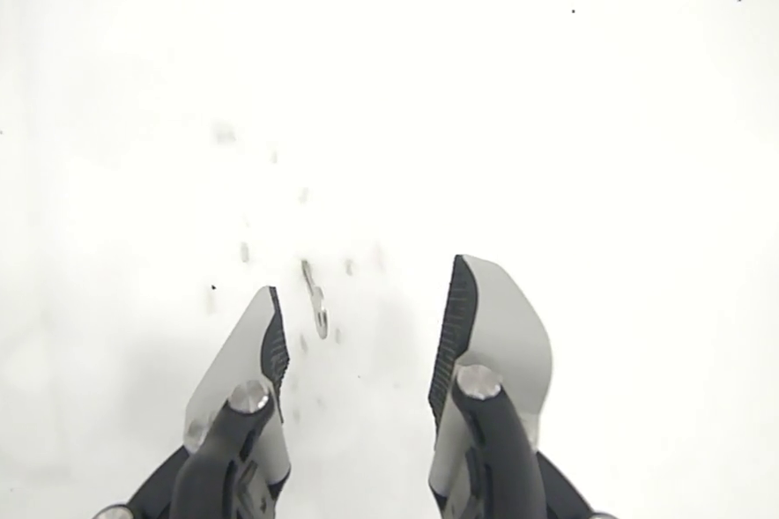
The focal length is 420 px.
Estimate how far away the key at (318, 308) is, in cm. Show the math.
Physical size ≈ 3.3 cm
Edges: (306, 259), (326, 338)
Size in pixels = √((326 − 306)² + (338 − 259)²) = 81 px
Depth = focal length × physical size ÷ size in pixels = 420 × 3.3 ÷ 81 = 17.1 cm
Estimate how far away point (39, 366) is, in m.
0.155
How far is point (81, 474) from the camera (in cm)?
15.1
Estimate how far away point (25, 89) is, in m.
0.170
